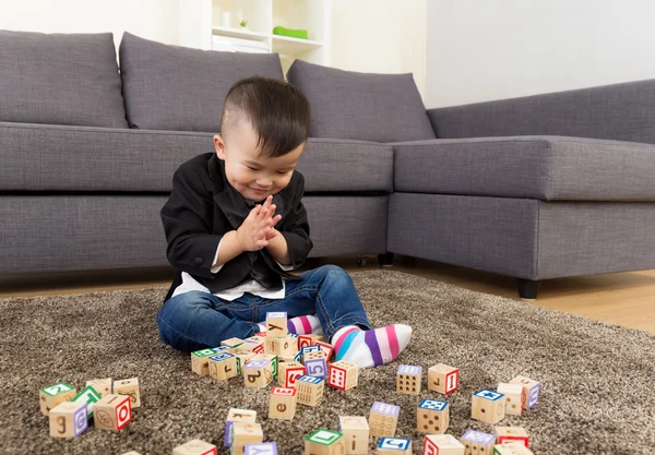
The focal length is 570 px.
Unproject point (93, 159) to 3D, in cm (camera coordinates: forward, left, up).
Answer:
(182, 75, 22)

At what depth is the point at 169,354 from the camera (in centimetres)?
111

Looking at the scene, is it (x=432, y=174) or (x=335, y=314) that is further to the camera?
(x=432, y=174)

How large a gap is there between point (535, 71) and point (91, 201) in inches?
101

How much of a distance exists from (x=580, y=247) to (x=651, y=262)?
417 mm

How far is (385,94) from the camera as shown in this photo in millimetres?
3025

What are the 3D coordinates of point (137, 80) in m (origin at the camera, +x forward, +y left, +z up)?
(2.44, 0.82, 0.64)

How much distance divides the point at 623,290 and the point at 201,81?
192 centimetres

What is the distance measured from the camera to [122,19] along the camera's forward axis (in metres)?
3.11

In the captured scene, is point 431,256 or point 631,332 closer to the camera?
point 631,332

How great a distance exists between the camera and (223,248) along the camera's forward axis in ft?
3.70

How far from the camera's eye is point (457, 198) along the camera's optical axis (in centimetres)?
202

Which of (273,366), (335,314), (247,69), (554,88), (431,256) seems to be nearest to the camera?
(273,366)

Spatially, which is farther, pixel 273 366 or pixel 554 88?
pixel 554 88

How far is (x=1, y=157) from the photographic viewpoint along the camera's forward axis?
1.71 meters

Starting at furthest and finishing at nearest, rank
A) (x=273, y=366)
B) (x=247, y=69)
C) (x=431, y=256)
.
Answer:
(x=247, y=69)
(x=431, y=256)
(x=273, y=366)

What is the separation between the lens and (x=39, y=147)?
1.75 meters

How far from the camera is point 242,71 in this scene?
8.70ft

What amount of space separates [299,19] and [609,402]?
10.8 ft

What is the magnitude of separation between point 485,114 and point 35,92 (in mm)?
2067

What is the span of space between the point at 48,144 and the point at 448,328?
133 centimetres

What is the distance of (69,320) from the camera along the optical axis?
137cm

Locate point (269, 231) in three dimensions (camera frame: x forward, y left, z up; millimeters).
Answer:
(1076, 111, -8)
